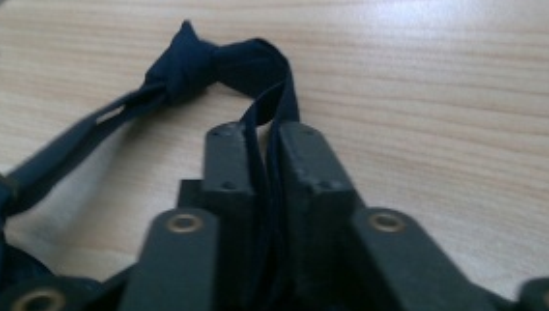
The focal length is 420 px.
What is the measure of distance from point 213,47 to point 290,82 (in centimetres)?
2.8

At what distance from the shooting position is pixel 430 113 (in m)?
0.125

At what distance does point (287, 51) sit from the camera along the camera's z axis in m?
0.138

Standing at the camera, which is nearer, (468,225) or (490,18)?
(468,225)

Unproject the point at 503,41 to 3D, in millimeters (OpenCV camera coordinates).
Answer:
(70, -35, 136)

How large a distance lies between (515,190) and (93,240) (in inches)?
4.39

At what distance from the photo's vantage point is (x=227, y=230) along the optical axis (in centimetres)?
7.4

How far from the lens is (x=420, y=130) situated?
0.123 m

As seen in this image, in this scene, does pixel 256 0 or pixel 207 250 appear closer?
pixel 207 250

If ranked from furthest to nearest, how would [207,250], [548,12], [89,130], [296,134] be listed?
[548,12] > [89,130] > [296,134] > [207,250]

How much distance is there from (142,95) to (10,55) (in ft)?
0.210

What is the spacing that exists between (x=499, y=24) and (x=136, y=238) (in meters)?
0.129

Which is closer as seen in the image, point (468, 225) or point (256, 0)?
point (468, 225)

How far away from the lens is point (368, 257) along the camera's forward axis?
0.064m

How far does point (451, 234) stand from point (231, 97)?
0.219ft

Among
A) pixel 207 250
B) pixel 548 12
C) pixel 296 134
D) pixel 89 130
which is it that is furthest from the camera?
pixel 548 12

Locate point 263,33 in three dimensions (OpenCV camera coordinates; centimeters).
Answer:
(-0.4, -4.1, 14.2)

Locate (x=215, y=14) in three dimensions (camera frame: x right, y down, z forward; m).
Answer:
(-0.021, -0.051, 0.147)

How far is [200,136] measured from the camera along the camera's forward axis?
0.410ft

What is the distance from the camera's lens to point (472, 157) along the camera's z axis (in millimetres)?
118

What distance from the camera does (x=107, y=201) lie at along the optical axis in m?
0.117

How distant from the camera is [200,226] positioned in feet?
0.218

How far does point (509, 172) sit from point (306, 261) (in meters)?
0.068
